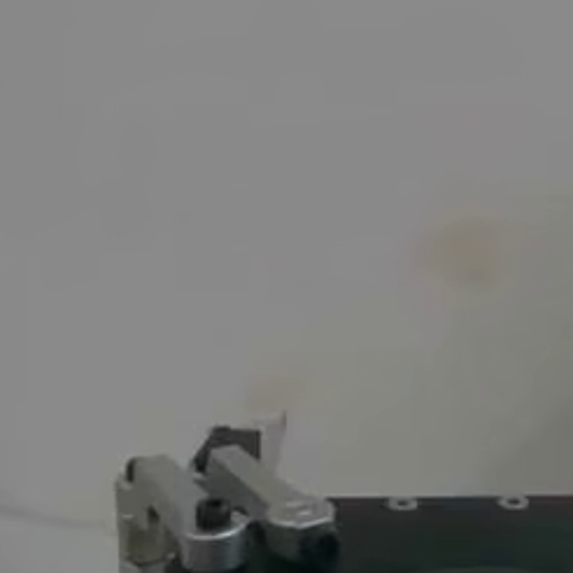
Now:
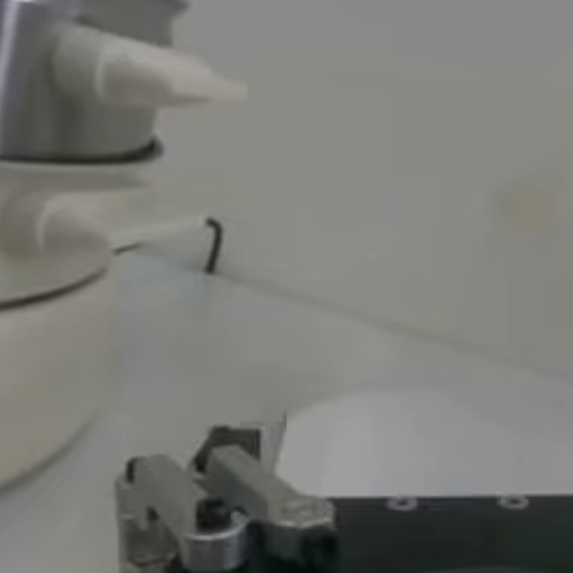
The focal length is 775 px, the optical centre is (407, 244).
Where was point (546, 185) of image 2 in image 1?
[289, 386]
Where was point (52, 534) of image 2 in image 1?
out of view
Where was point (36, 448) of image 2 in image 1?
out of view
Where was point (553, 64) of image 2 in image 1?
[285, 276]
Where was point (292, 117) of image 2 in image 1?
[36, 341]
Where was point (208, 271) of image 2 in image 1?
out of view
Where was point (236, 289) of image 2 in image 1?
out of view
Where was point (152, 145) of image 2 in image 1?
out of view
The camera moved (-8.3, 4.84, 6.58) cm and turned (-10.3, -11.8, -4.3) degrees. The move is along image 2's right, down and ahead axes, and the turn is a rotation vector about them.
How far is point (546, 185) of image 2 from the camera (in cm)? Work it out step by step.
Match in image 1: (289, 386)
Lens distortion: small
With the camera's turn undone = (289, 386) rotated by (10.3, 11.8, 4.3) degrees = (446, 241)
Disparity in x = 446 − 546 = -100 px
Pixels from centre = 446 − 407 = 39 px
Depth = (focal length × move right − pixels from centre × move ahead) ÷ disparity = (775 × (-8.3) − 39 × 6.58) ÷ (-100) = (-6432.5 − 256.62) ÷ (-100) = -6689.12 ÷ (-100) = 66.9 cm
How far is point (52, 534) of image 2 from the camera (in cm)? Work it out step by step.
Match in image 1: out of view, so can't triangulate
Estimated depth ≈ 30.8 cm
